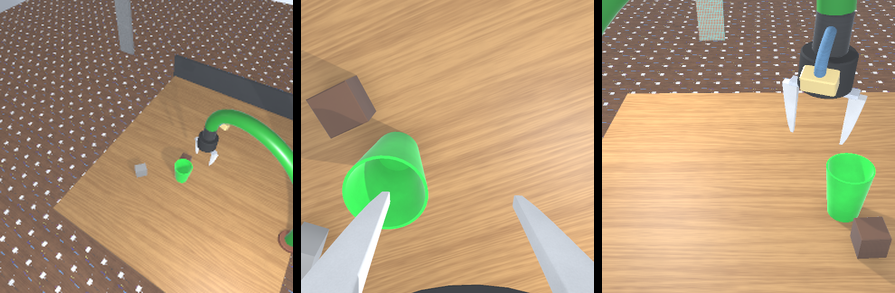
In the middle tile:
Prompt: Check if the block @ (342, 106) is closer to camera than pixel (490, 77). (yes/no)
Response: Yes

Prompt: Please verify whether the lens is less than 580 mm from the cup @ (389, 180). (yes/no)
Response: Yes

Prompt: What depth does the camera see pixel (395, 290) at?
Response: ~44.8 cm

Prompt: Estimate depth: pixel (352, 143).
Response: ~34.1 cm

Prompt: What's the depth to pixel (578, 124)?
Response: ~35.5 cm

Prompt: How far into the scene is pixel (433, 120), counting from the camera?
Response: ~33.8 cm

